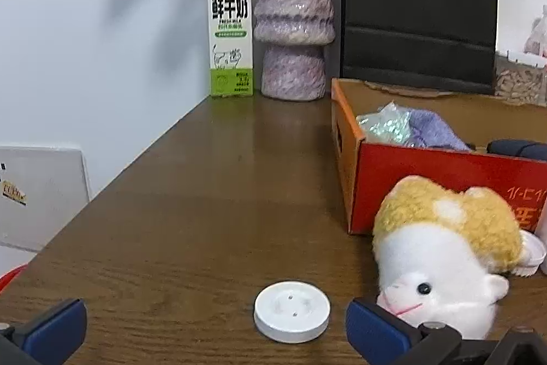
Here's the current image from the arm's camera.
**Question:** Which side of the plush toy, left or right as the camera sees it, would you poke so that it slides closer to the white round disc?
**Answer:** right

**Question:** If I stand where the camera is, which way do I move my hand to go from the white round disc to the plush toy, right or left?
**Answer:** right

